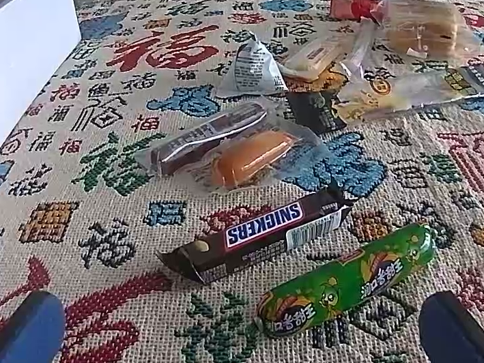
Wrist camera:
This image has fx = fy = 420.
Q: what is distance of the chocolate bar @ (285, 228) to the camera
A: Close to 21.0 cm.
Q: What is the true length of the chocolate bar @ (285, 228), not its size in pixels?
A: Approximately 10.1 cm.
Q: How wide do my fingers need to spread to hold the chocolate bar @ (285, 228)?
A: About 2.3 cm.
